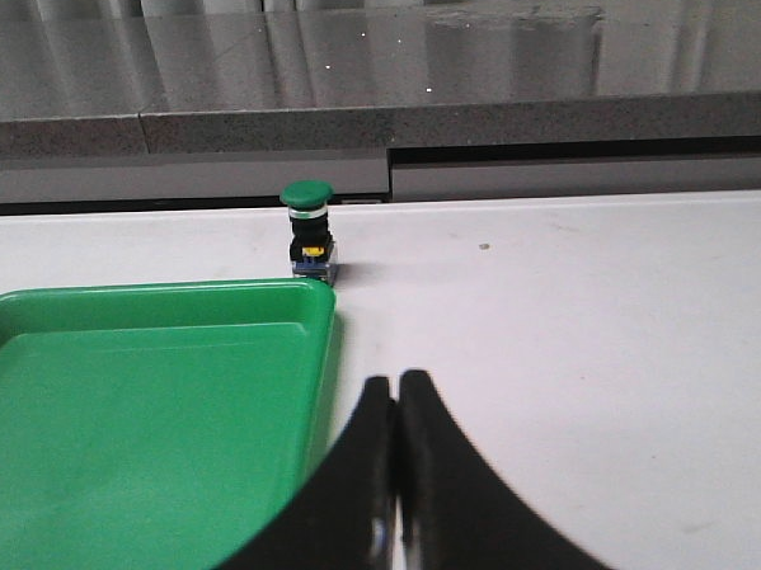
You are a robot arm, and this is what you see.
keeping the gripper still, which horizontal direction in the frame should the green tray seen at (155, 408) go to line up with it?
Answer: Right
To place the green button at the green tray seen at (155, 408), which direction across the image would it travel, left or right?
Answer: Left
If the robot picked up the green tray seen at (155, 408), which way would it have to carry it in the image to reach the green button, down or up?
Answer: Up
